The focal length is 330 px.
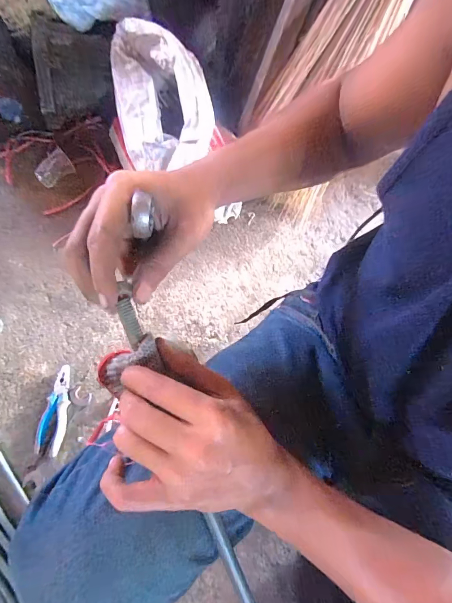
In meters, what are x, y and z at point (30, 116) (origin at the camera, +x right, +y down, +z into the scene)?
(-0.509, -0.466, 0.864)

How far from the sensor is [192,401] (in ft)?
0.657

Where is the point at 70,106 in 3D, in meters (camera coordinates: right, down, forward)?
(-0.409, -0.499, 0.887)

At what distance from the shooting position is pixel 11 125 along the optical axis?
860mm

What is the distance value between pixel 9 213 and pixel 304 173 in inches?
30.29

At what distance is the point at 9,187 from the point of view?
82.5cm

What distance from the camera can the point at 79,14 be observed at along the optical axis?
90.8cm

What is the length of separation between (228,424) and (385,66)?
0.977ft

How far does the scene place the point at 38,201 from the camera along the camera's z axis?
2.753 feet

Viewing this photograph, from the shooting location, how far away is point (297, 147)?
343 millimetres

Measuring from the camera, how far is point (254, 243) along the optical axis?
2.866 feet

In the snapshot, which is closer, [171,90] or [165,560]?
[165,560]

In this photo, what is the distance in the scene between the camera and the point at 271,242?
0.882m

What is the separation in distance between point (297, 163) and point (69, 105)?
0.804 metres

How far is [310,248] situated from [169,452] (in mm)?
766

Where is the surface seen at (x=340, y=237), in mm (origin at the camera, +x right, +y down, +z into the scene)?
(289, -157, 924)

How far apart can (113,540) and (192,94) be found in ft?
2.316

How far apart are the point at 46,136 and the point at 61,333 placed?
56.6cm

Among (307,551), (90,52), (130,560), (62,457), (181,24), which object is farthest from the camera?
(181,24)

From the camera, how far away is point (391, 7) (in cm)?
68.3

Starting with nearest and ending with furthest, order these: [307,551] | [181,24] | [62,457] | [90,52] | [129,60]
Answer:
[307,551] → [62,457] → [129,60] → [90,52] → [181,24]

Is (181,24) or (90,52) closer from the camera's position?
(90,52)
